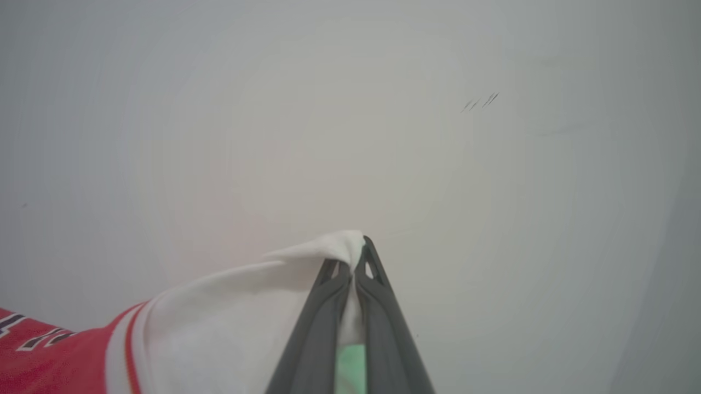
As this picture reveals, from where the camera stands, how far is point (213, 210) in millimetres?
391
